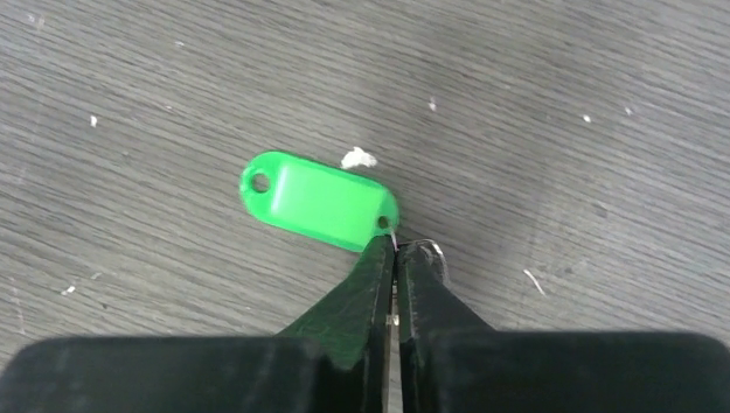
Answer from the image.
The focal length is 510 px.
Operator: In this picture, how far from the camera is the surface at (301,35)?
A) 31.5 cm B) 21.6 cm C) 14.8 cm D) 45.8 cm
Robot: C) 14.8 cm
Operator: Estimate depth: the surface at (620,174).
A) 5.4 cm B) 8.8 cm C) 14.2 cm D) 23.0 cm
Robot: C) 14.2 cm
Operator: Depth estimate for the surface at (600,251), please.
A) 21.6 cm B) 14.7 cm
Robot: B) 14.7 cm
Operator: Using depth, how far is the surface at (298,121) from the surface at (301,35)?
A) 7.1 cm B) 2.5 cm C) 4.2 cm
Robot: B) 2.5 cm
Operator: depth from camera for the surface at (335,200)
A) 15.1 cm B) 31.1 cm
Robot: A) 15.1 cm
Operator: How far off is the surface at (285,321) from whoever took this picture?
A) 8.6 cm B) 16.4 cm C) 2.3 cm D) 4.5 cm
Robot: B) 16.4 cm
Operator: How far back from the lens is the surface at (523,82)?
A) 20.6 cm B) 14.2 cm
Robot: B) 14.2 cm
